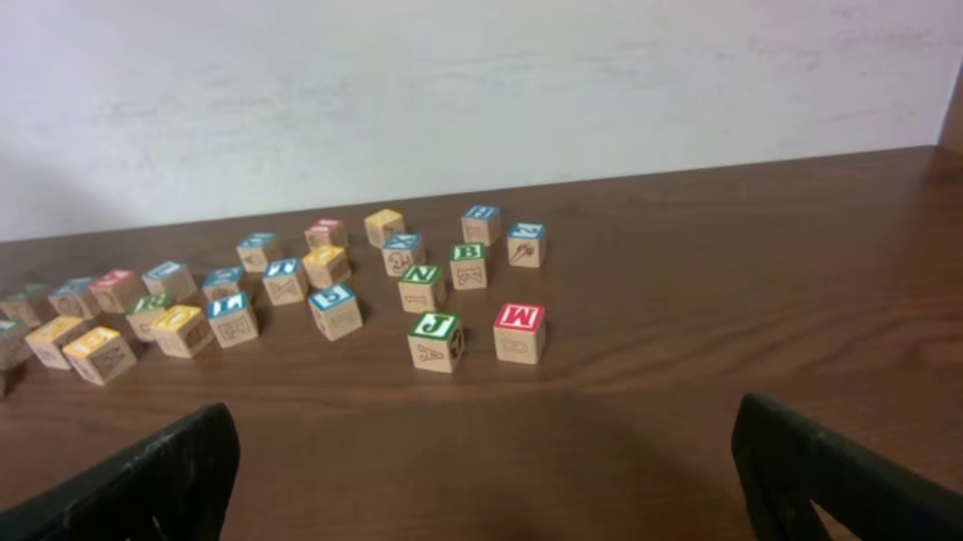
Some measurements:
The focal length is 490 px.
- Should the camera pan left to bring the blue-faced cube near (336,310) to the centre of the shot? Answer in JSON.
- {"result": "yes"}
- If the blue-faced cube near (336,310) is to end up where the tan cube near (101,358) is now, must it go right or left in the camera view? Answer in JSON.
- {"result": "left"}
